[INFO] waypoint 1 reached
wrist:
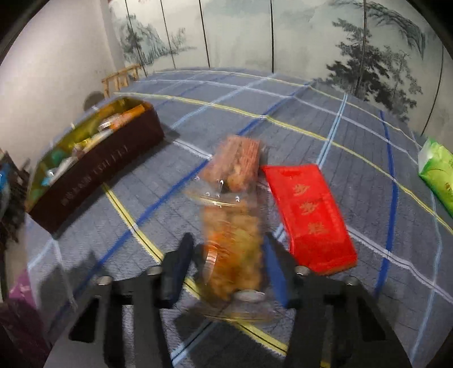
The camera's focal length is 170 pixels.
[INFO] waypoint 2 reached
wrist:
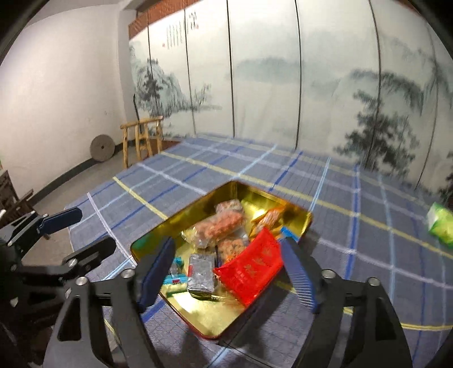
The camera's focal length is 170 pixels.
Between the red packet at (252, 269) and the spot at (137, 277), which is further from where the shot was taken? red packet at (252, 269)
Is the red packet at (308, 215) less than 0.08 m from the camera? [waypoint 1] no
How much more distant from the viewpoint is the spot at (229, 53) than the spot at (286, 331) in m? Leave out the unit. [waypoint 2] 0.806
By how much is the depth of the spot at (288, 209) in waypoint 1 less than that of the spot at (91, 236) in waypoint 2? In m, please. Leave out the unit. 0.159
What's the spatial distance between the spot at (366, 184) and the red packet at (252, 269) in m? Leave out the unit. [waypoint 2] 0.454
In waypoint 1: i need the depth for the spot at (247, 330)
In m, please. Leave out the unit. 0.087
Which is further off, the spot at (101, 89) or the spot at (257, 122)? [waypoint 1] spot at (101, 89)
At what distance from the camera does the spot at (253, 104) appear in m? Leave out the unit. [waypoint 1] 0.269
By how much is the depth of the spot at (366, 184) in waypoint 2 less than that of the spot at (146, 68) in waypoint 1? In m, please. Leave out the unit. 1.000
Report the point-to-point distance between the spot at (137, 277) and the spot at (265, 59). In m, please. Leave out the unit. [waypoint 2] 1.228
